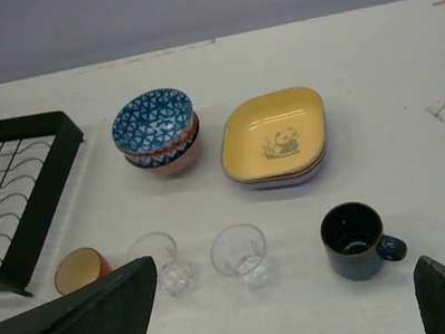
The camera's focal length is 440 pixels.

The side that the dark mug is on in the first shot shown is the right.
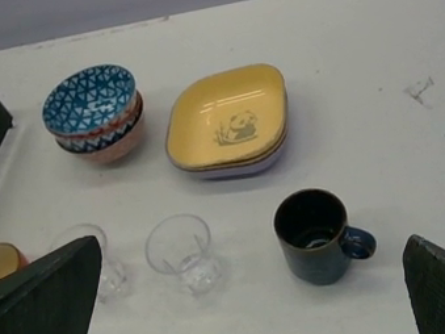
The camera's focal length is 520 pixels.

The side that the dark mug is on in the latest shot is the right.
